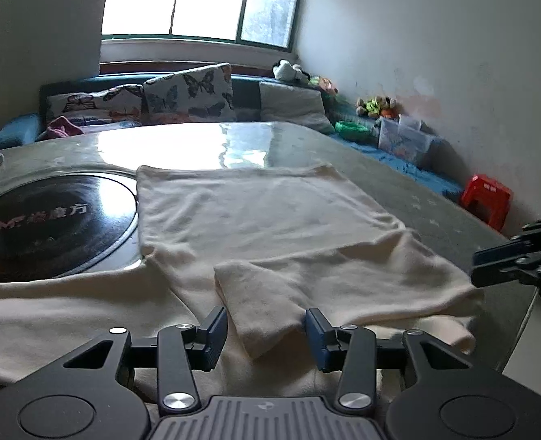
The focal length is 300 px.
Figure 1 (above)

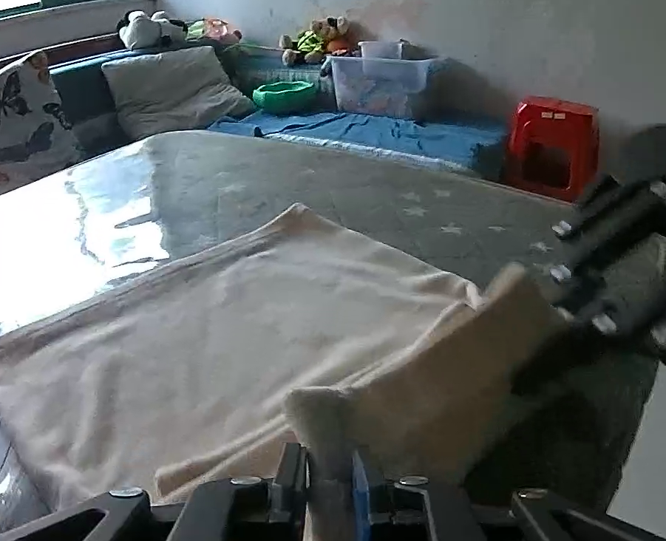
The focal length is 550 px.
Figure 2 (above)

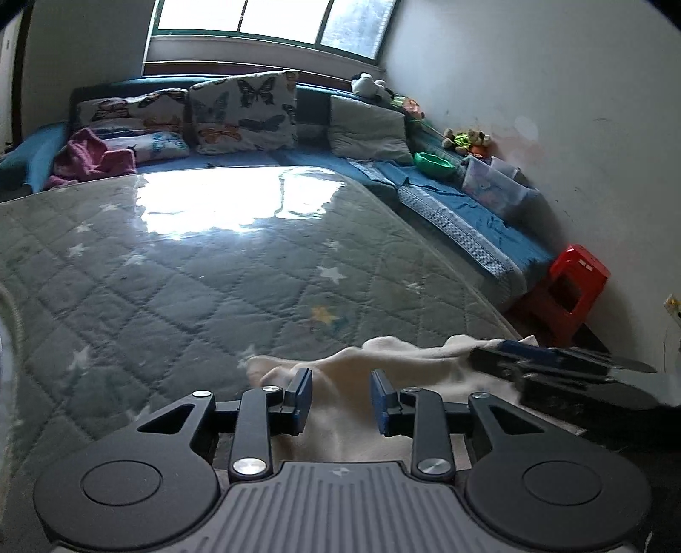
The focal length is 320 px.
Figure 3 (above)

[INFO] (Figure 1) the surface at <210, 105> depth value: 1.89 metres
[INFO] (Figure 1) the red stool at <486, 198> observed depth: 1.48 metres
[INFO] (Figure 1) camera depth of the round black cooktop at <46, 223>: 0.25 metres
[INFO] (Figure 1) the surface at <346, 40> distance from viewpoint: 2.45 metres
